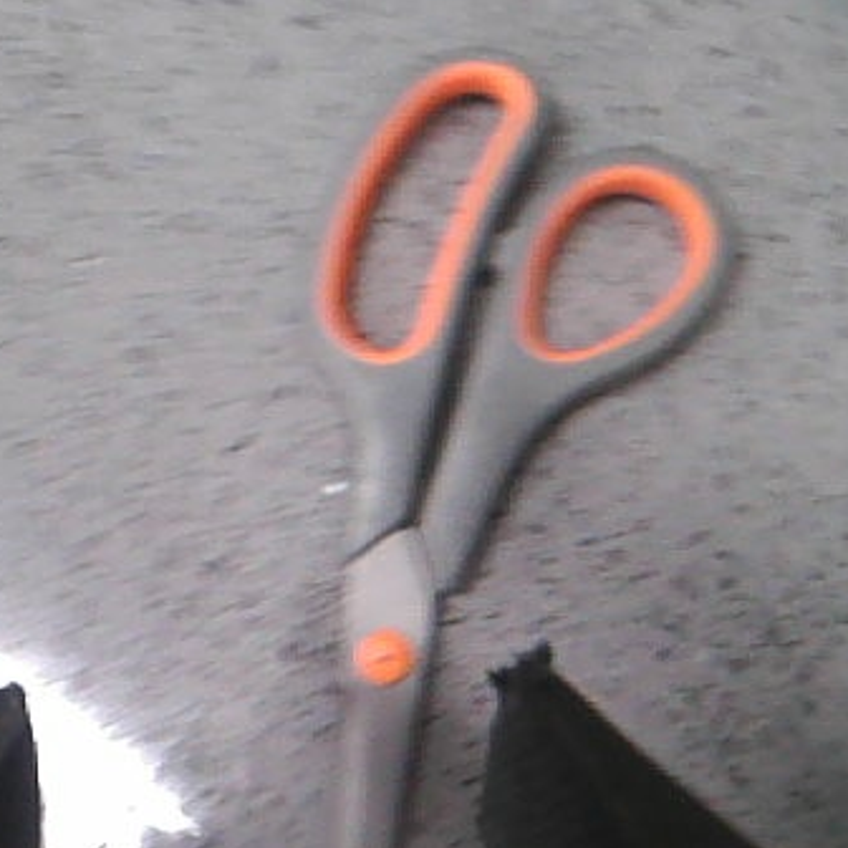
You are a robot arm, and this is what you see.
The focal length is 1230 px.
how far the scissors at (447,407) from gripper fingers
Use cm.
approx. 13.0 cm
